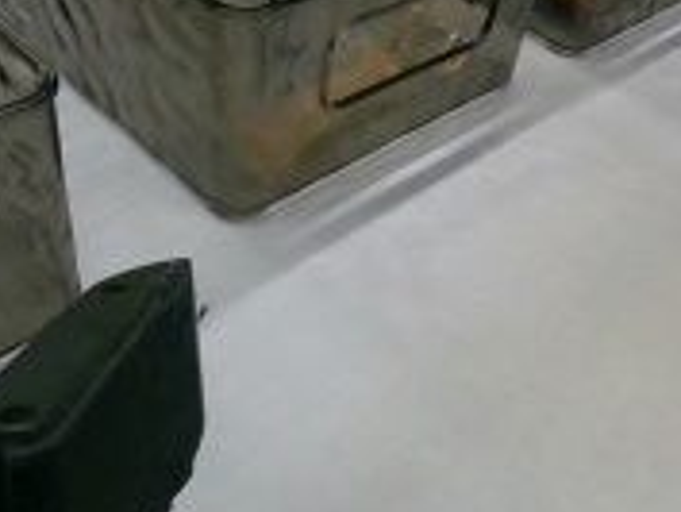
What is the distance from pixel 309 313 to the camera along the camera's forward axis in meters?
0.25

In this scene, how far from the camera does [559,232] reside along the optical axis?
286mm

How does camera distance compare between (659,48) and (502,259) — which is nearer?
(502,259)

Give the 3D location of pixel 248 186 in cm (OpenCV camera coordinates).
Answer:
(-2.8, -2.2, 26.5)

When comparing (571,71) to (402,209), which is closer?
(402,209)

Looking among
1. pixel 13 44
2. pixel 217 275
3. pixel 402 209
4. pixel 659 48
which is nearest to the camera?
pixel 13 44

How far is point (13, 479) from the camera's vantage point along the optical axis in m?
0.07

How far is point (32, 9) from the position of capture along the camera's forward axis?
1.010ft

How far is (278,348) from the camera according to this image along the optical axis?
0.24 metres

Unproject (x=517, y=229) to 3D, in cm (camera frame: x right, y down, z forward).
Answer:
(6.2, -0.9, 28.5)

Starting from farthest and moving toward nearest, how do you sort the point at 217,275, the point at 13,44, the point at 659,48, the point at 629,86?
the point at 659,48
the point at 629,86
the point at 217,275
the point at 13,44

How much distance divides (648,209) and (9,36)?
8.52 inches

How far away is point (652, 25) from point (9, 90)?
1.007ft

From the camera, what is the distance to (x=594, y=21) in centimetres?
35.8

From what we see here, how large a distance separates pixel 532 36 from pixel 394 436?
0.741 ft

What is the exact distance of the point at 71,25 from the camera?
0.29 metres

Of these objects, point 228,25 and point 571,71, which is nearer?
point 228,25

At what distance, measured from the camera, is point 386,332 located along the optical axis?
24.9cm

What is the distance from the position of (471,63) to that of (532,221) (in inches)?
2.69

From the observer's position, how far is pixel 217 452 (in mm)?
217

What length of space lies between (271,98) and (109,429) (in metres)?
0.18

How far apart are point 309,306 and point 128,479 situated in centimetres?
17.2

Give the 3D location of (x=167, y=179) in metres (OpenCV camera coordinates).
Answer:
(-0.057, -0.026, 0.287)
